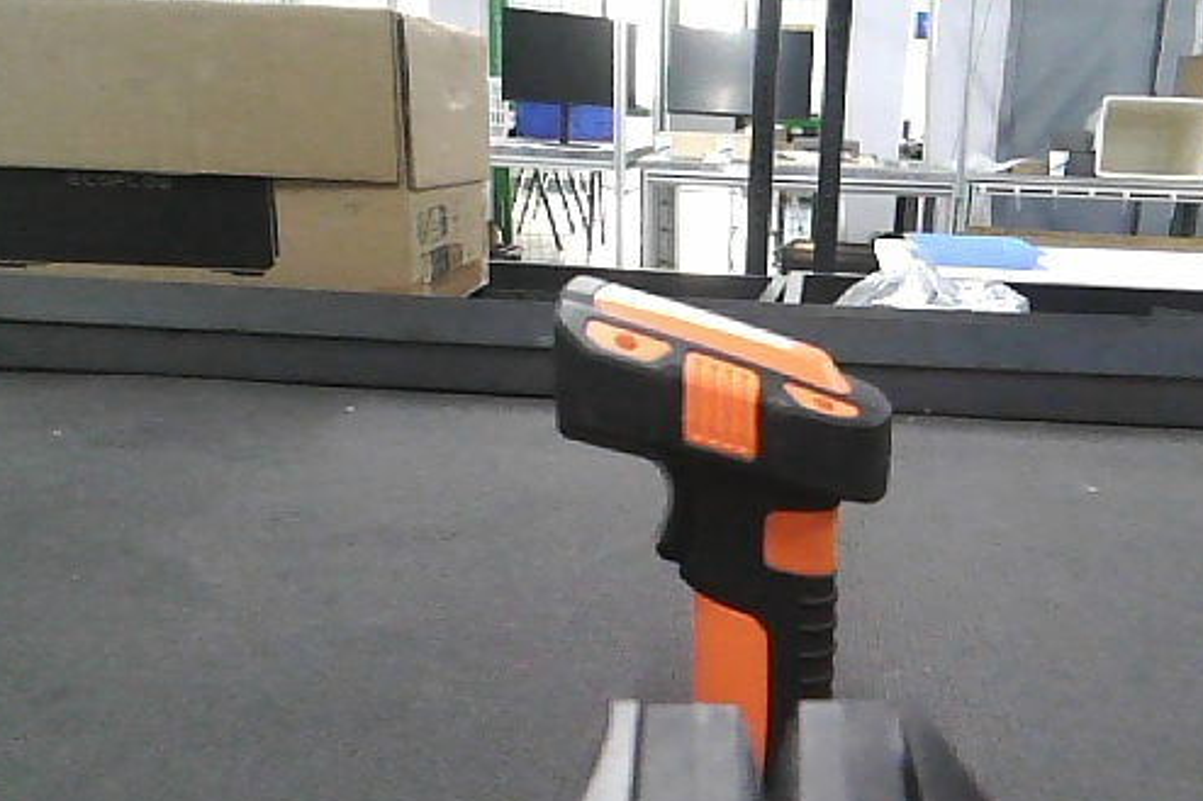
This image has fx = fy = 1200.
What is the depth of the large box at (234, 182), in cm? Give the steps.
Physical span ≈ 21.8 cm
Edge pixels: (230, 281), (243, 7)
Apparent span = √((243 - 230)² + (281 - 7)²) = 274 px
Depth = focal length · physical span / apparent span = 1200 · 21.8 / 274 = 95.5 cm
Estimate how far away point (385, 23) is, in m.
0.94
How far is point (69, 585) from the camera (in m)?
0.60
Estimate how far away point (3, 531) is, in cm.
65.8
